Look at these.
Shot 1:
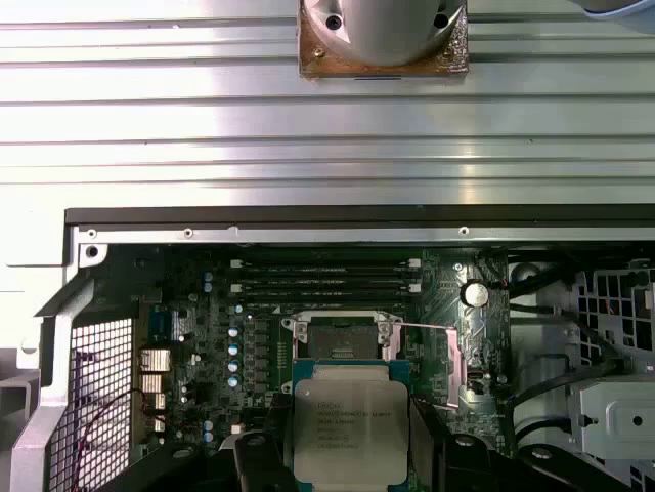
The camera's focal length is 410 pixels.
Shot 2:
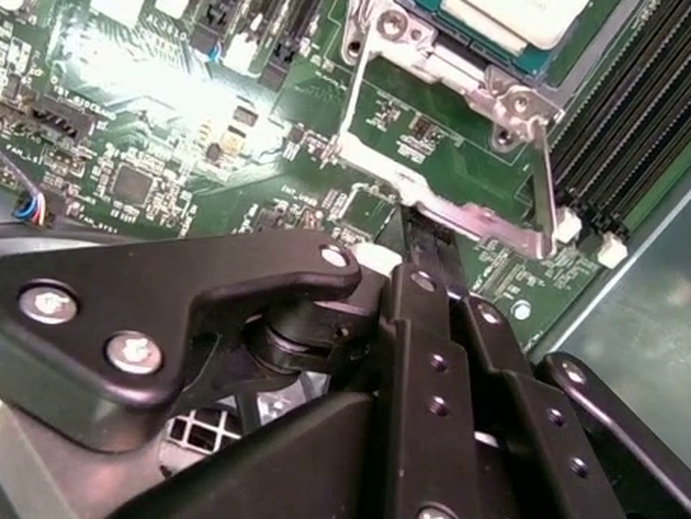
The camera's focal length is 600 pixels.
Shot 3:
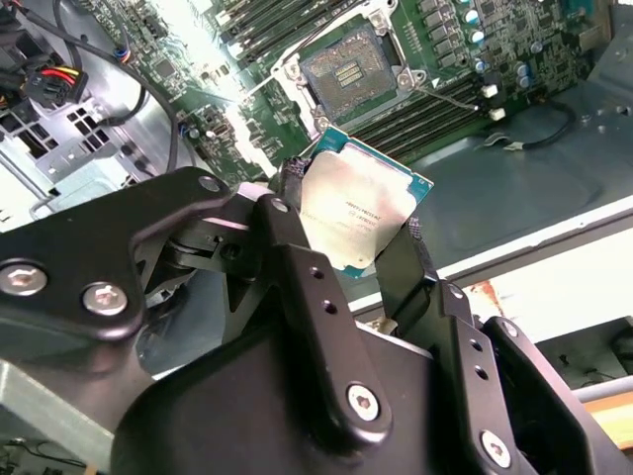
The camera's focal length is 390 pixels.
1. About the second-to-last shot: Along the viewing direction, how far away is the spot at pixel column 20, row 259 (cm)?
7.7
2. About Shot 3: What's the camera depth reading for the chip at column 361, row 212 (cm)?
14.8
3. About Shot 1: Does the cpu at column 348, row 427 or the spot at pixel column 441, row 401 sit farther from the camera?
spot at pixel column 441, row 401
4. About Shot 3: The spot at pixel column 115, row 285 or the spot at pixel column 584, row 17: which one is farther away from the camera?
spot at pixel column 584, row 17
